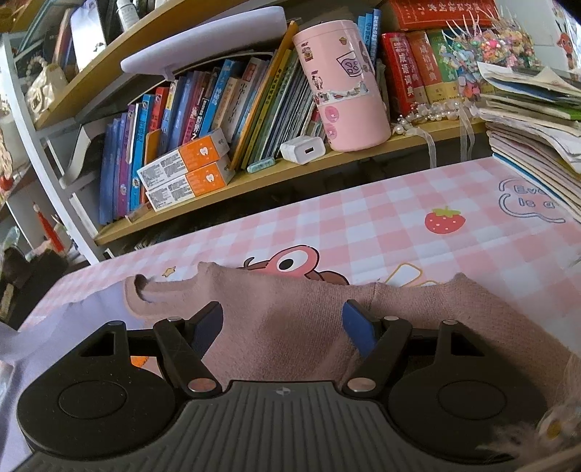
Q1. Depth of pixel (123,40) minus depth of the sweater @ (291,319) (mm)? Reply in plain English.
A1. 103 millimeters behind.

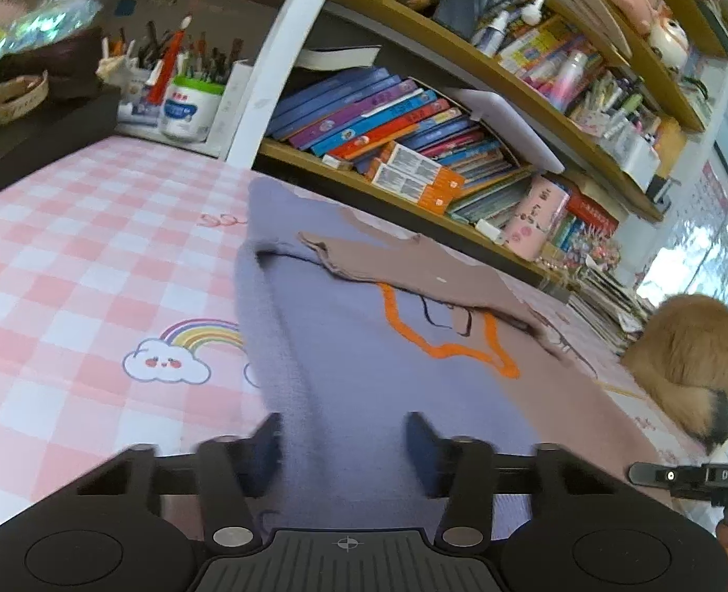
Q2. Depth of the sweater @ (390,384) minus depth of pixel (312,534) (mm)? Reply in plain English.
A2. 153 millimeters behind.

